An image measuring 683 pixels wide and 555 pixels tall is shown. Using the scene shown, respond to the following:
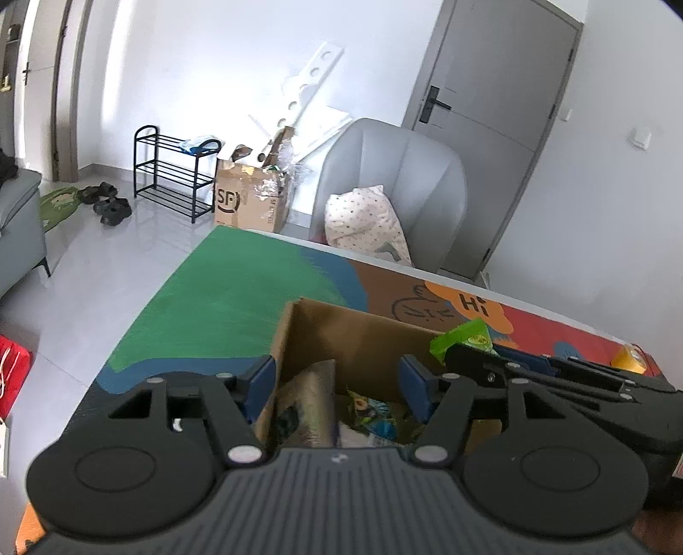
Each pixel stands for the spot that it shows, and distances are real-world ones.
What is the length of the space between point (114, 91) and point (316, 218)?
7.118ft

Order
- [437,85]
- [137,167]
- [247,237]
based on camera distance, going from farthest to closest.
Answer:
1. [137,167]
2. [437,85]
3. [247,237]

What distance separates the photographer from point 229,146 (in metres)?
1.556

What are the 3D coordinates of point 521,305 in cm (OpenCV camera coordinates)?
(35.3, 3.7, 54.4)

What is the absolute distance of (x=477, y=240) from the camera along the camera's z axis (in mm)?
2006

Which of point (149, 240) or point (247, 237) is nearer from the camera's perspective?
point (247, 237)

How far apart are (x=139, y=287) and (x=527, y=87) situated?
2405 millimetres

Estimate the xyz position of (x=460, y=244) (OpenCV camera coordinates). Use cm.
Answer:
(83.1, -28.4, 204.6)

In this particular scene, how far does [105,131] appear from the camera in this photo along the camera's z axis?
1.798m

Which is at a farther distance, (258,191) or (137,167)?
(137,167)

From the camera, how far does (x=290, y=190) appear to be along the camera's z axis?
1785 mm

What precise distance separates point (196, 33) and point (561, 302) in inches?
101.64

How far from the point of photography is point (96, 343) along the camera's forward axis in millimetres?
997

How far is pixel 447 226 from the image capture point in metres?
0.956

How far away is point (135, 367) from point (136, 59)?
7.985ft

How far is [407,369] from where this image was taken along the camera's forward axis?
0.127 metres

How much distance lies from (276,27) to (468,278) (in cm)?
210.0

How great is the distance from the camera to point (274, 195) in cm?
167.5

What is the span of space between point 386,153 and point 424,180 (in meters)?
0.153

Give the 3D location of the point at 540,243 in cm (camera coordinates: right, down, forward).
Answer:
(110.2, -23.5, 147.4)

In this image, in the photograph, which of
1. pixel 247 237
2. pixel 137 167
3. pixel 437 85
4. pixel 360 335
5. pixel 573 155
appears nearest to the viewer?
pixel 360 335

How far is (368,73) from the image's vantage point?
1.503m

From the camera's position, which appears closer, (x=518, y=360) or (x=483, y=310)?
(x=518, y=360)
